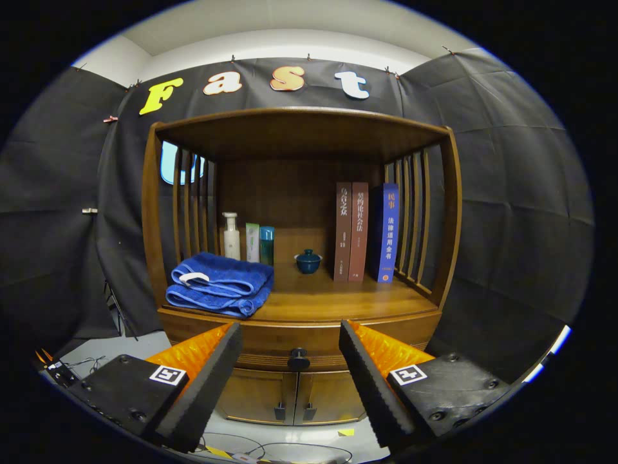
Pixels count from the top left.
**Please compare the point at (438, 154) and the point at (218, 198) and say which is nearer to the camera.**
the point at (218, 198)

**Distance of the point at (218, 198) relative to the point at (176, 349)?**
about 69.3 cm

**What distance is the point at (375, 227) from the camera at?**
about 56.0 cm

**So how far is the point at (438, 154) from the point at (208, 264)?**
about 111.0 cm

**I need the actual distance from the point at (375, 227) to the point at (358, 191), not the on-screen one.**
about 12.4 cm

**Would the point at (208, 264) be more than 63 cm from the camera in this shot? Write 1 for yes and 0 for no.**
0

